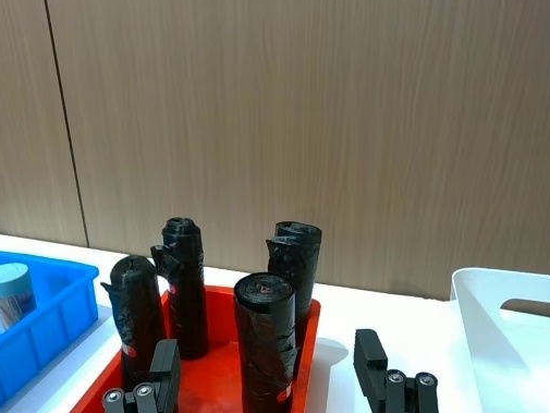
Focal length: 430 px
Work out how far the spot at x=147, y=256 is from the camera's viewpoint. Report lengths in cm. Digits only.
72.3
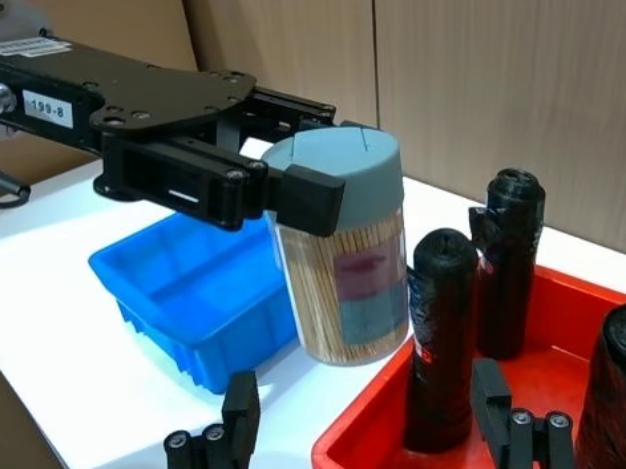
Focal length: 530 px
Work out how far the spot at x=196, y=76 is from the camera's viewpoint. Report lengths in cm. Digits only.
21.6
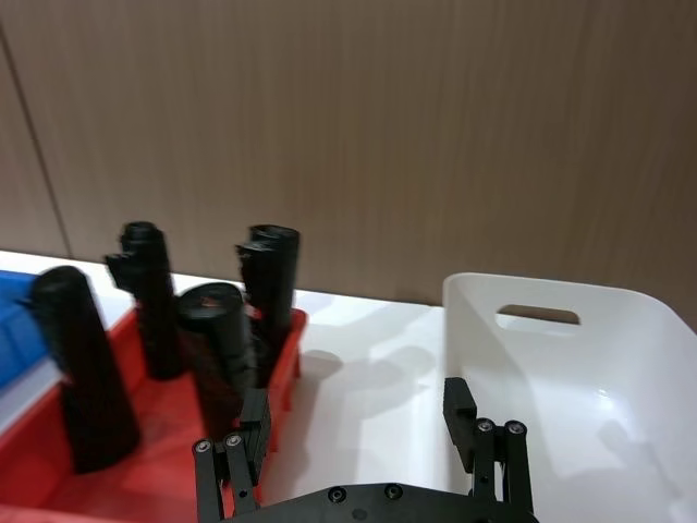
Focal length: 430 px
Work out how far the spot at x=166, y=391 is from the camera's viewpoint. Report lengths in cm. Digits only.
42.2
